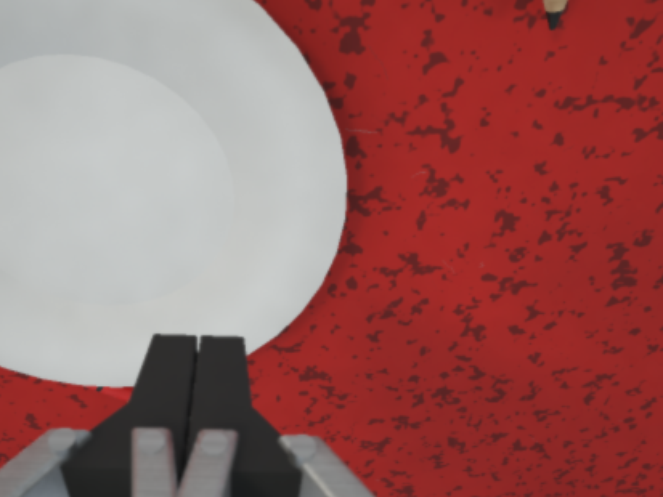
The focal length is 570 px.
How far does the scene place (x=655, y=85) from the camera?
216mm

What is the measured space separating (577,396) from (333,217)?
18.8 cm

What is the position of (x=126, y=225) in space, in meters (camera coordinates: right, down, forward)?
(-0.080, -0.009, 0.215)

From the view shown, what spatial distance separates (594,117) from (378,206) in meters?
0.082

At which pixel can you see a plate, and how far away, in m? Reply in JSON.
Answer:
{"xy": [69, 161], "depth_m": 0.197}

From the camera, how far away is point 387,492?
1.169 feet

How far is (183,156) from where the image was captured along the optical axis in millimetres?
202

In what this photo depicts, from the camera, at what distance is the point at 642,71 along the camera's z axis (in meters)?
0.212

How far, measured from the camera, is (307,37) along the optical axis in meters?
0.188

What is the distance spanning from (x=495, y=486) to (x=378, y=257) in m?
0.201

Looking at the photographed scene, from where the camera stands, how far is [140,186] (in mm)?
207

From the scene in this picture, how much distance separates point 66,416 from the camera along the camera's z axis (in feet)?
0.926

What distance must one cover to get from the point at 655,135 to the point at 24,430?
318 mm

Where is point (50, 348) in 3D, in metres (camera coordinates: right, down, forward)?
(-0.123, 0.044, 0.238)

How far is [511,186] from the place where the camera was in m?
0.233
